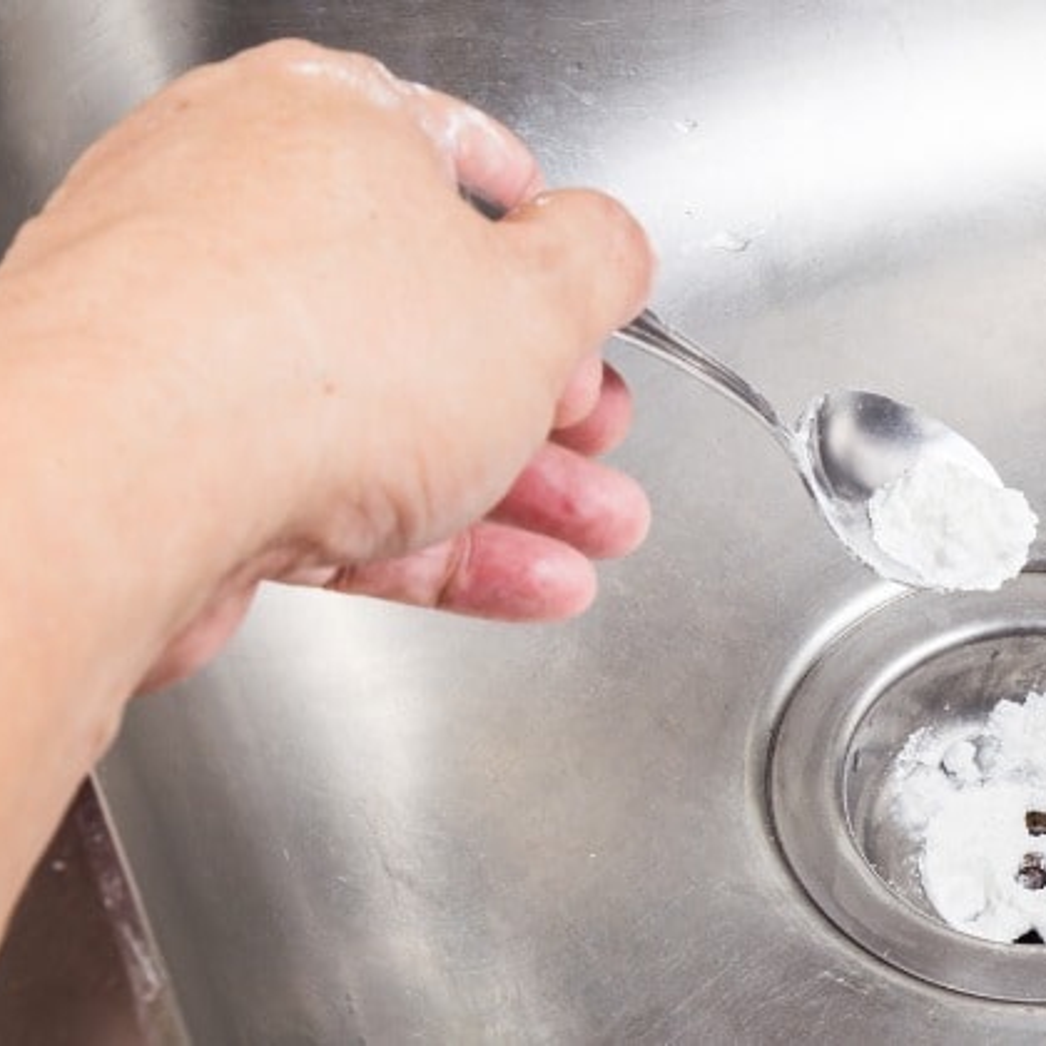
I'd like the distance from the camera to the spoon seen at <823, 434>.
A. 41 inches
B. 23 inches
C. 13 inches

B. 23 inches

